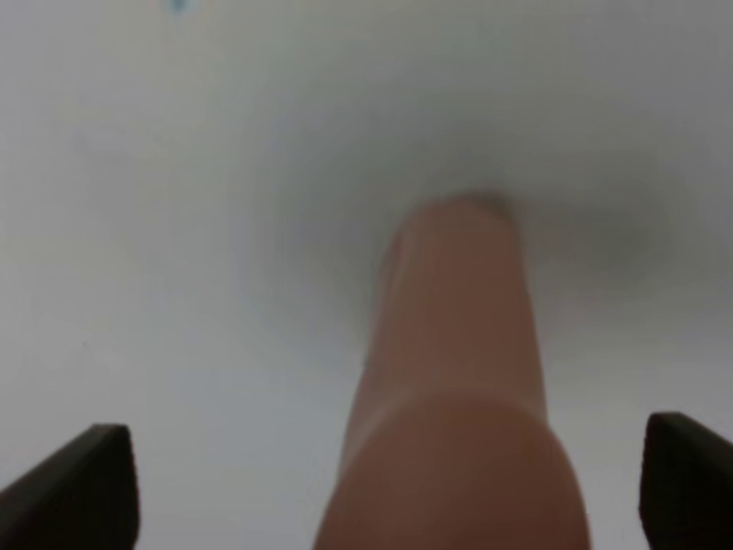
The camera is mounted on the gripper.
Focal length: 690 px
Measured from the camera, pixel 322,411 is 170 millimetres away.
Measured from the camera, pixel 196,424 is 175 millimetres away.
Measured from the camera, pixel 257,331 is 161 millimetres away.
